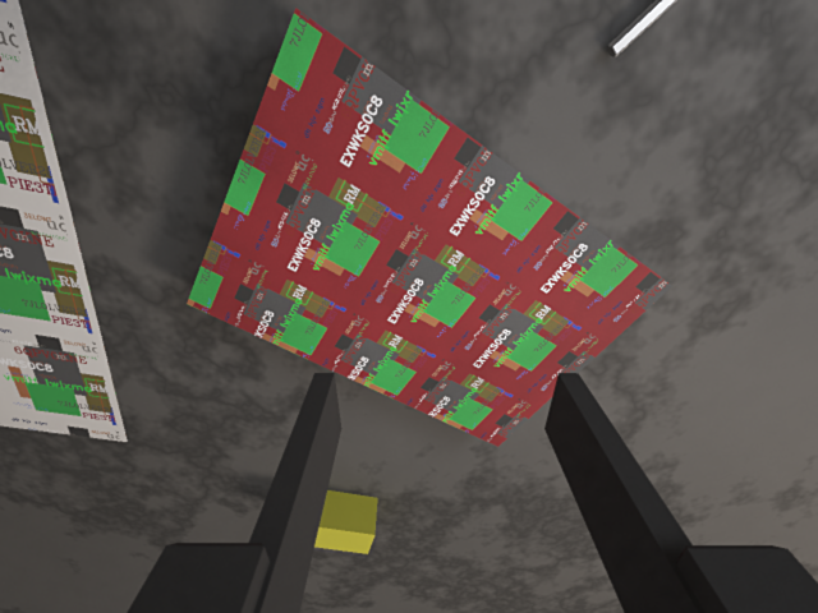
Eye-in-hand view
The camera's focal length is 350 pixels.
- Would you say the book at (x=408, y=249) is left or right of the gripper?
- Left
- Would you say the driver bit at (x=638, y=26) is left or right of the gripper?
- Right
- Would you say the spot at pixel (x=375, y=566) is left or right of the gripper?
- Left
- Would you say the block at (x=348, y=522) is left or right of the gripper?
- Left
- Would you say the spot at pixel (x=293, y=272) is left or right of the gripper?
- Left
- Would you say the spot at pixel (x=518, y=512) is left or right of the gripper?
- Right
